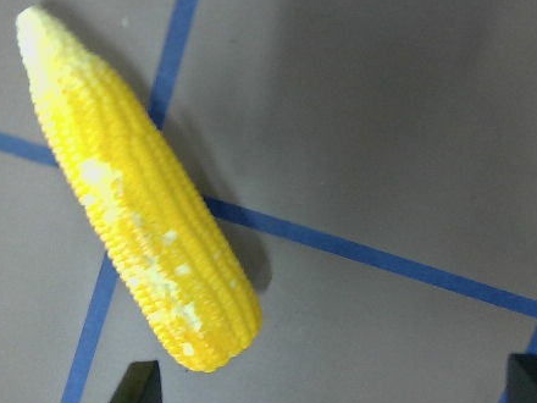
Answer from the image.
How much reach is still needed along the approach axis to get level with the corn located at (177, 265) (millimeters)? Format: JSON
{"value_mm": 96}
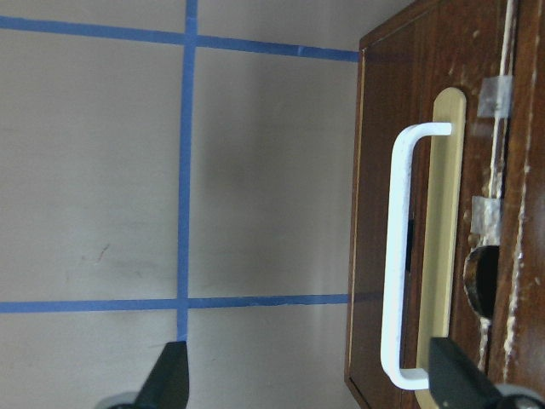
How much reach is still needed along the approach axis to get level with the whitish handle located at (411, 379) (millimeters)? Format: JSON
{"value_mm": 84}
